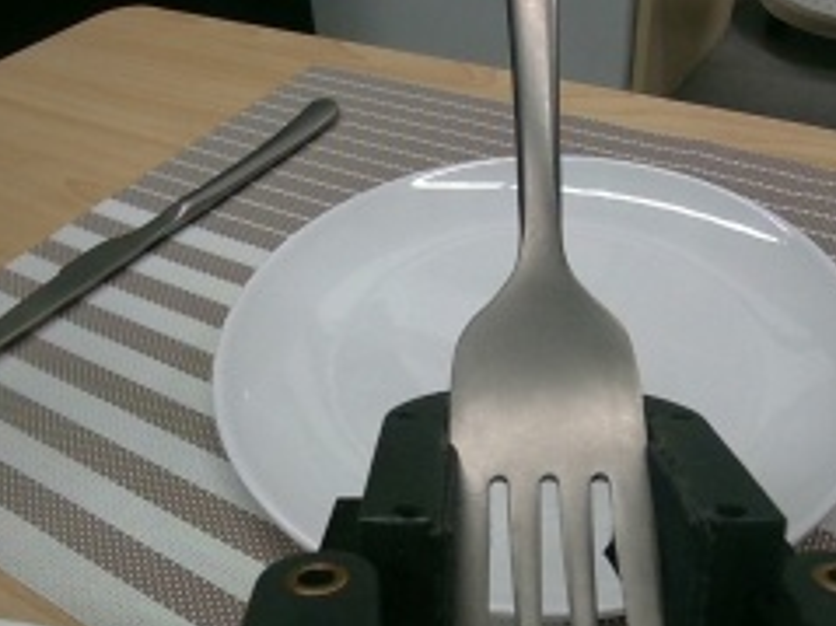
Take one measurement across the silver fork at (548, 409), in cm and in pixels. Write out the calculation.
Actual span: about 2.4 cm
Edge pixels: (454, 415), (643, 404)
Apparent span = sqrt((643 - 454)^2 + (415 - 404)^2) = 189 px
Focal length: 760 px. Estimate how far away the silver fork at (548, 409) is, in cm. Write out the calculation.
Depth = focal length * actual span / apparent span = 760 * 2.4 / 189 = 9.7 cm
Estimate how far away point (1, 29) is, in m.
0.909
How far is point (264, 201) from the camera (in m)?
0.329
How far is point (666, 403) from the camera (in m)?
0.105
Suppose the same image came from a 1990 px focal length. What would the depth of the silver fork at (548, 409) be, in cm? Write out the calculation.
Depth = focal length * actual span / apparent span = 1990 * 2.4 / 189 = 25.3 cm
